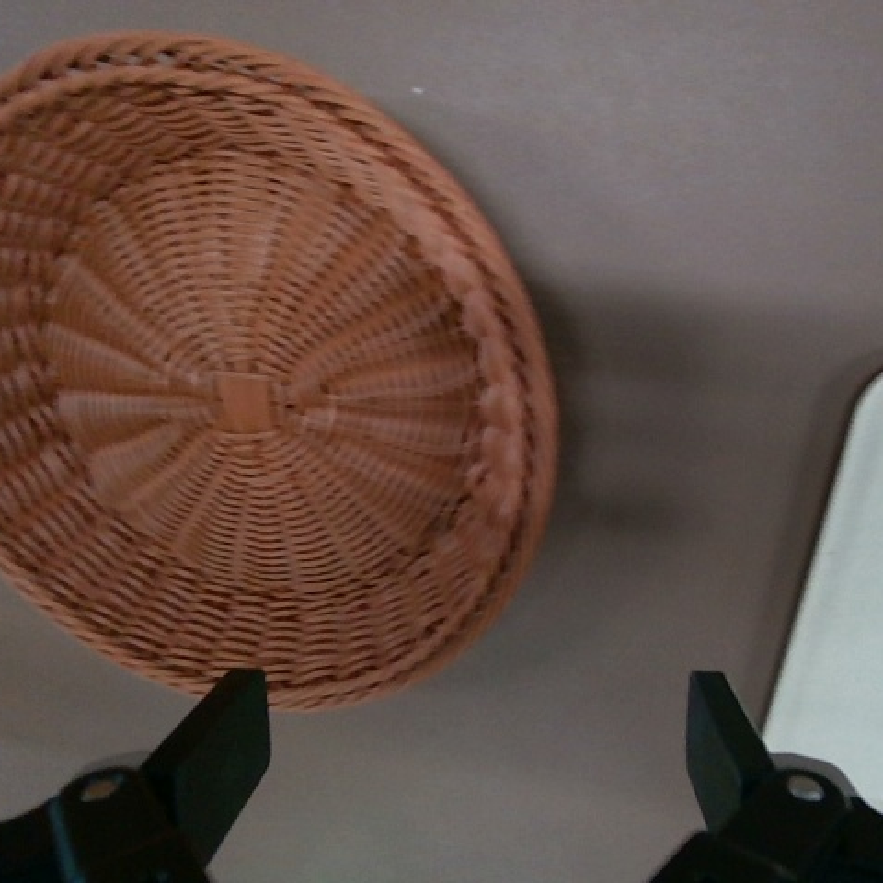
**Question:** how much up/down does the arm need to go, in the tool frame, to face the basket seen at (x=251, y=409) straight on
**Answer:** up 4.2 centimeters

**Question:** So is the basket left of the fingers, or right of them?
**Answer:** left

